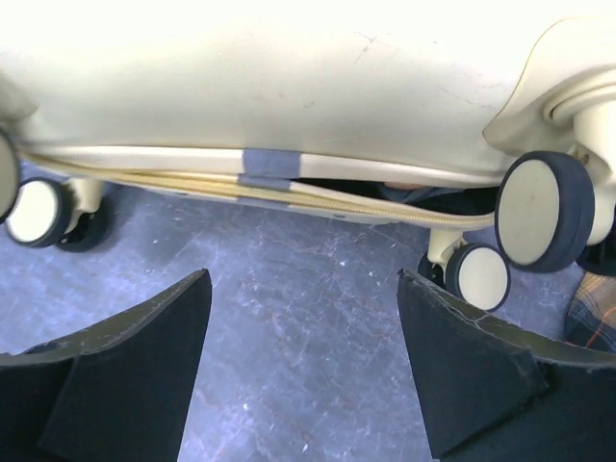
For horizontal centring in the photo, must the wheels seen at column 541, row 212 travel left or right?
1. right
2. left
2
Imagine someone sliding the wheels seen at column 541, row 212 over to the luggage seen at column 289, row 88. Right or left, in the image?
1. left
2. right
1
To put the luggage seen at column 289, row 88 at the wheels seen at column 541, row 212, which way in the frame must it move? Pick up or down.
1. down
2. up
1
